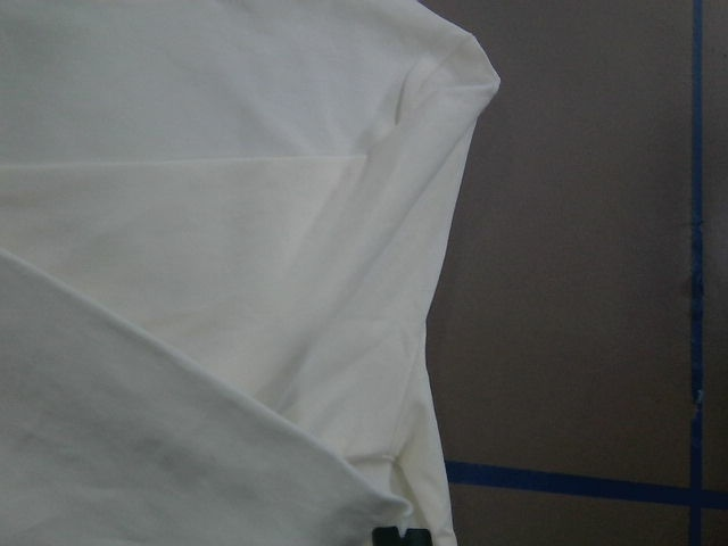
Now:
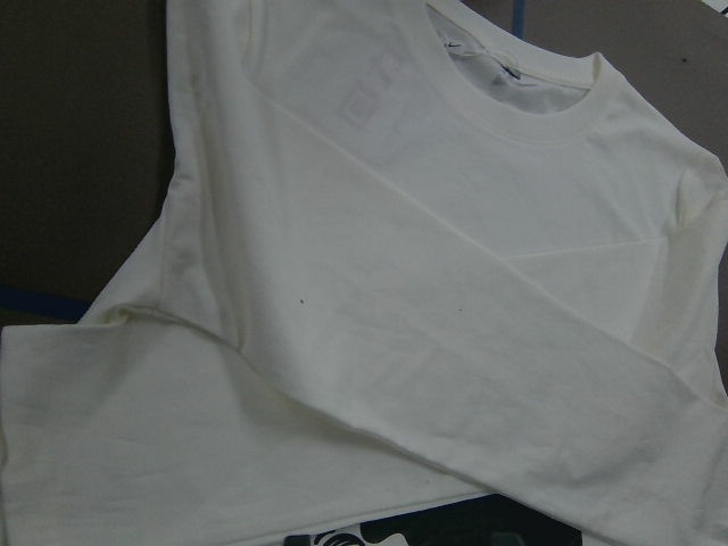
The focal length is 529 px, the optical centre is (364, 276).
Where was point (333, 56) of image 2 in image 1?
out of view
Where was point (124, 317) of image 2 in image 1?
out of view
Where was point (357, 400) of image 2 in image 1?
out of view
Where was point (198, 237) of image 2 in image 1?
out of view
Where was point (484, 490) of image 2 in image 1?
out of view
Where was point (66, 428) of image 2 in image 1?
out of view
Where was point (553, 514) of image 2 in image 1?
out of view
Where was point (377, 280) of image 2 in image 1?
out of view
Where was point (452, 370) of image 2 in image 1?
out of view
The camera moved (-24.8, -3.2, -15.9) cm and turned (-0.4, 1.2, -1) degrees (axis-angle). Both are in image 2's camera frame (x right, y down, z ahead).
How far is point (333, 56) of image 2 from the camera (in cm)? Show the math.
In image 1: out of view, so can't triangulate
Depth ≈ 32.4 cm
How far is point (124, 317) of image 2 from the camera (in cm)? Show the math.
In image 1: out of view, so can't triangulate
Depth ≈ 24.9 cm
